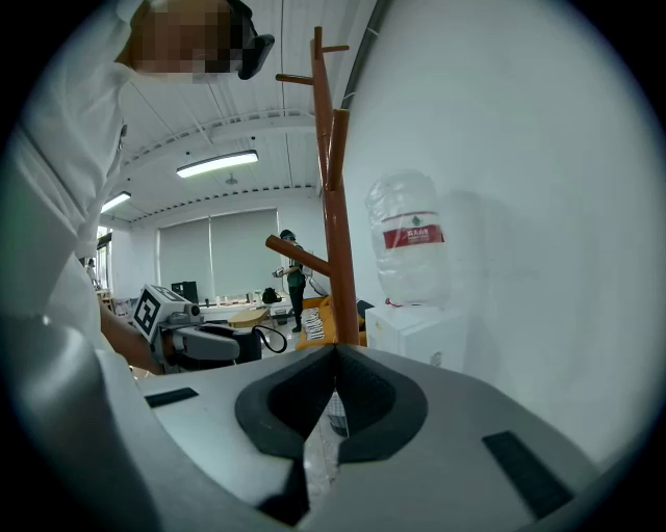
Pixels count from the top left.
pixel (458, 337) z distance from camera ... 425 mm
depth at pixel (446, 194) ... 506 mm
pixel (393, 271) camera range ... 507 mm
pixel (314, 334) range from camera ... 1503 mm
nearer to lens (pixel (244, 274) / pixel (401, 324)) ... pixel (401, 324)
